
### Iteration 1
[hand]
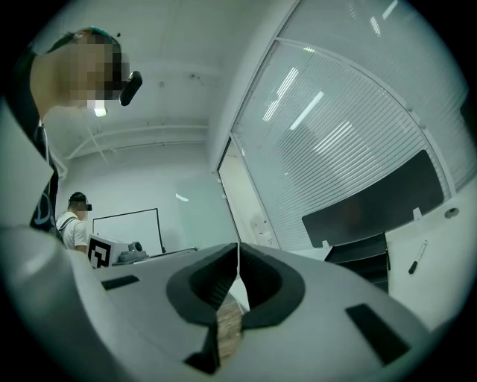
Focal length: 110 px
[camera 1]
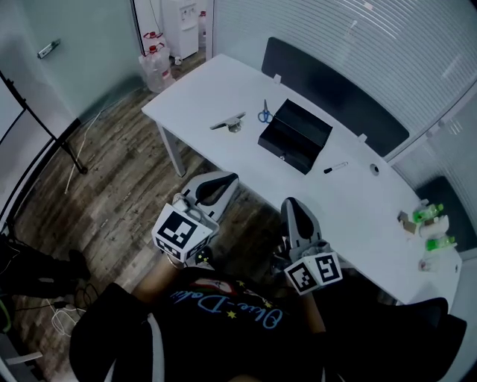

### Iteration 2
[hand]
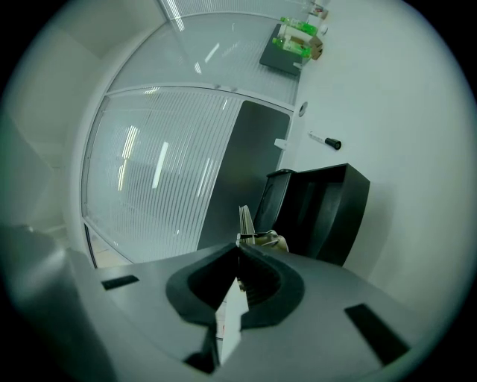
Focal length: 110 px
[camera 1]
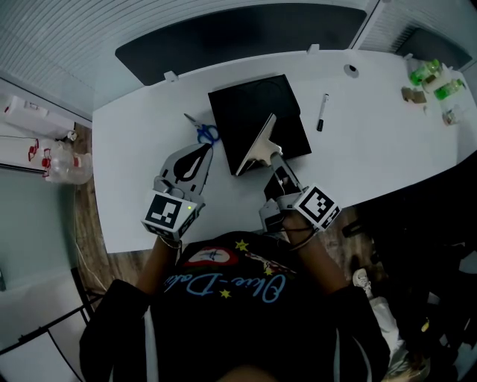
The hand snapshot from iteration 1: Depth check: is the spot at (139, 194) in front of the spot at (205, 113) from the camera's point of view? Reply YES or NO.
YES
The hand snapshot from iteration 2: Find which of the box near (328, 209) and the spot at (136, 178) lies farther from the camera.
spot at (136, 178)
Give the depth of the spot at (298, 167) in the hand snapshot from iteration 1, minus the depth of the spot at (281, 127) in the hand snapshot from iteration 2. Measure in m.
0.27
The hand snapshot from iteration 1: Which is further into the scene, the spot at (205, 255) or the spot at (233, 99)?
spot at (233, 99)
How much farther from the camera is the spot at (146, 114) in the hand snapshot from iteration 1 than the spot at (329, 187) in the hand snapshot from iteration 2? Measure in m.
1.48
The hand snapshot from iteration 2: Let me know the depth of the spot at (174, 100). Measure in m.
0.49
